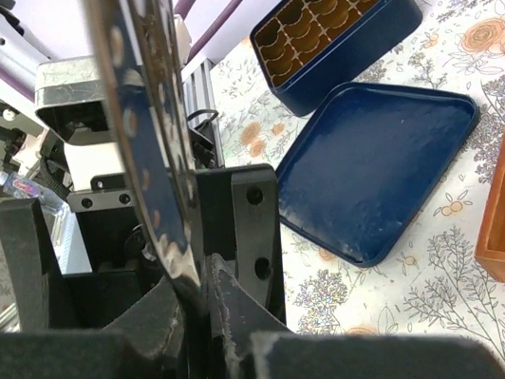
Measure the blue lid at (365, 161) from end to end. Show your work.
Real size ≈ 19.0 cm
Edge pixels: (312, 240), (416, 88)
Size in the image = √((416 − 312)² + (240 − 88)²) = 184 px
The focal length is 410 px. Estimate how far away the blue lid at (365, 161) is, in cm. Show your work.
Depth = focal length × real size ÷ size in the image = 410 × 19.0 ÷ 184 = 42.3 cm
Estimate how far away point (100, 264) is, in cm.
23.1
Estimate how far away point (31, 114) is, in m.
0.338
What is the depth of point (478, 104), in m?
0.367
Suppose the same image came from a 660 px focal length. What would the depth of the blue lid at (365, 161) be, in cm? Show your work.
Depth = focal length × real size ÷ size in the image = 660 × 19.0 ÷ 184 = 68.2 cm
